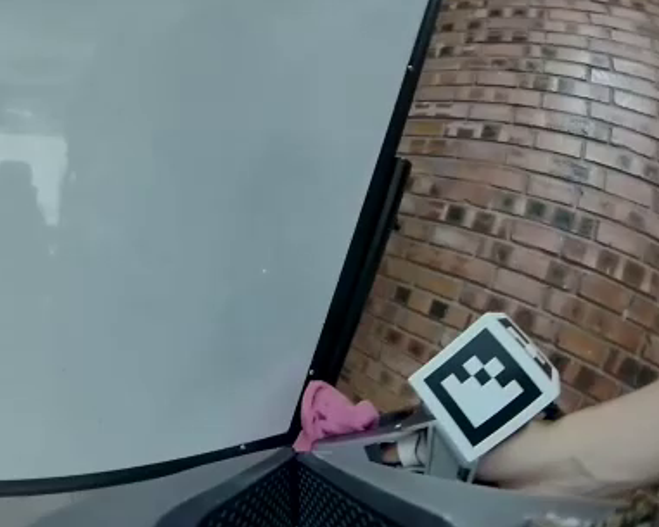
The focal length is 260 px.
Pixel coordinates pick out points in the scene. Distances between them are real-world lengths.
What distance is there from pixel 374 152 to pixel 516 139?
0.585 metres

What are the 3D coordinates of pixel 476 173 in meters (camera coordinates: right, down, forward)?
(0.374, -0.244, 0.632)

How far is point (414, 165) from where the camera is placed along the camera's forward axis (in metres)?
0.750

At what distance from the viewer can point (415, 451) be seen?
6.18 inches

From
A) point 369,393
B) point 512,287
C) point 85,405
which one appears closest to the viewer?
point 85,405

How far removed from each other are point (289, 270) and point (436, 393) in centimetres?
14.9

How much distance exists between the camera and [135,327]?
0.151 meters

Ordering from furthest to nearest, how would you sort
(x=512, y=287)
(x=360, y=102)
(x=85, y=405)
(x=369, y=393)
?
(x=369, y=393) → (x=512, y=287) → (x=360, y=102) → (x=85, y=405)

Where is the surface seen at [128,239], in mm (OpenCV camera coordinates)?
(-123, -20, 140)

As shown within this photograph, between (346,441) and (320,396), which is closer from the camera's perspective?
(346,441)

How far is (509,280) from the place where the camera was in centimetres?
54.7

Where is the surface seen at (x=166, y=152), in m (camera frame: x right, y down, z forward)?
(-0.096, -0.071, 0.143)

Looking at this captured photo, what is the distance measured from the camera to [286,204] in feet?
0.667

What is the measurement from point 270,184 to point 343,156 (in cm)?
7.1

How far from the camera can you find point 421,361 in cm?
64.4

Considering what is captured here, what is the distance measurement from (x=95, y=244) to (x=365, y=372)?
29.60 inches

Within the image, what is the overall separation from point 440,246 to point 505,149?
30.5 centimetres

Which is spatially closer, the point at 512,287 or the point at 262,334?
the point at 262,334

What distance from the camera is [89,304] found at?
0.129 meters

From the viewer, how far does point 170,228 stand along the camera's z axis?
6.11 inches

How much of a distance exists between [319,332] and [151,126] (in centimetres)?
21.8

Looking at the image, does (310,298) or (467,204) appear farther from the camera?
(467,204)

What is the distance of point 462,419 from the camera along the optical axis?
0.454 feet
